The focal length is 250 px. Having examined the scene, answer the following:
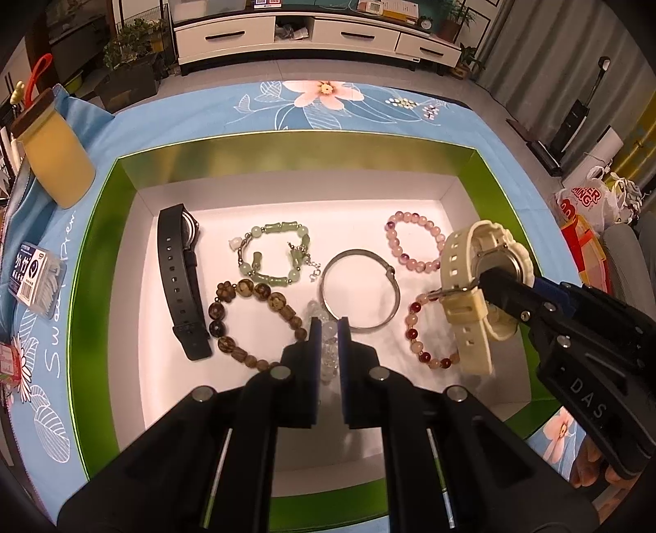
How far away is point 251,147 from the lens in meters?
0.143

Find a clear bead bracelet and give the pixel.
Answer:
(328, 348)

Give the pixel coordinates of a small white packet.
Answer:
[37,279]

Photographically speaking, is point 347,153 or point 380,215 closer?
point 347,153

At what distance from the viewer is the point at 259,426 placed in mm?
52

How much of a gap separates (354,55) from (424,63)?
26.31 inches

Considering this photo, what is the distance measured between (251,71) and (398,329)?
5.284ft

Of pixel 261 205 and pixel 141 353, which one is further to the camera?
pixel 261 205

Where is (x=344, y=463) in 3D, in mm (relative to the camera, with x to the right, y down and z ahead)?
(11, 132, 124)

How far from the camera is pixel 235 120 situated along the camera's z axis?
249mm

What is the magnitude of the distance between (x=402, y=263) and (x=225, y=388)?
15.7 centimetres

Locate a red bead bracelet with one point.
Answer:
(422,340)

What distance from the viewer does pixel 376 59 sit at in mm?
1374

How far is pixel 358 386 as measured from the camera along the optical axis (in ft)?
0.245

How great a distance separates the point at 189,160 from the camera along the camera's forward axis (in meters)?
0.139

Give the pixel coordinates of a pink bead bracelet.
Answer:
[414,246]

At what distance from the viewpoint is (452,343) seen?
16.9 cm

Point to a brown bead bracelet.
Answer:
[250,311]

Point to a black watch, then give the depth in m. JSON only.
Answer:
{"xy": [183, 279], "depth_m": 0.137}

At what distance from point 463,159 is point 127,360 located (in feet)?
0.959

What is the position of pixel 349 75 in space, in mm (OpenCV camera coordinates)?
(129, -1131, 1243)

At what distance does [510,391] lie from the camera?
139 mm
